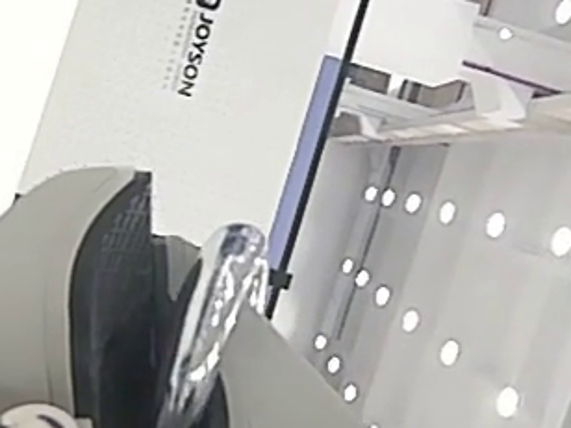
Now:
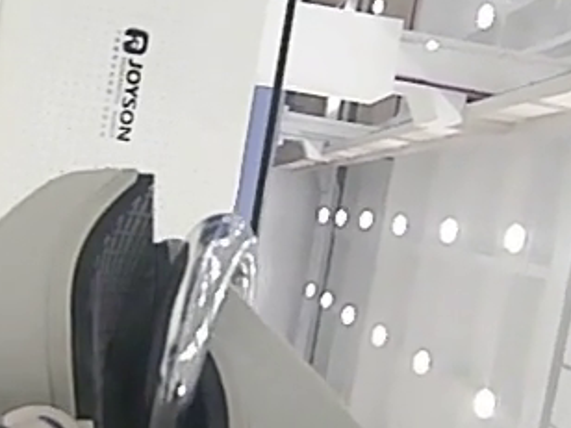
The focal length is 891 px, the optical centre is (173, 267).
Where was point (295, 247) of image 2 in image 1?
[338, 221]
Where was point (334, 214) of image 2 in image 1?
[382, 193]
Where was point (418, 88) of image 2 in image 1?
[484, 76]
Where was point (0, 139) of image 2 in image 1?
[72, 81]
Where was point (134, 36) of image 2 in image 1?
out of view
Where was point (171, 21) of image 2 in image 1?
out of view
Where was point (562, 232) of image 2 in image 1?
out of view
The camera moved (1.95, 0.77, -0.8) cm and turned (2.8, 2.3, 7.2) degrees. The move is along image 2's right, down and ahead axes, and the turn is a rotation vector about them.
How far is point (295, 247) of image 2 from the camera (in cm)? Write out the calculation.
Same point in image 1: (338, 221)
Lens distortion: small
With the camera's turn undone = (338, 221) rotated by (-2.8, -2.3, -7.2) degrees = (297, 247)
Shift in x = 297 - 295 = 2 px, too small to triangulate
Depth: about 710.0 cm
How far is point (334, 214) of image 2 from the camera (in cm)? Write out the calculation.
Same point in image 1: (382, 193)
Lens distortion: small
With the camera's turn undone = (382, 193) rotated by (-2.8, -2.3, -7.2) degrees = (336, 214)
Shift in x = 336 - 334 = 2 px, too small to triangulate
Depth: about 722.3 cm
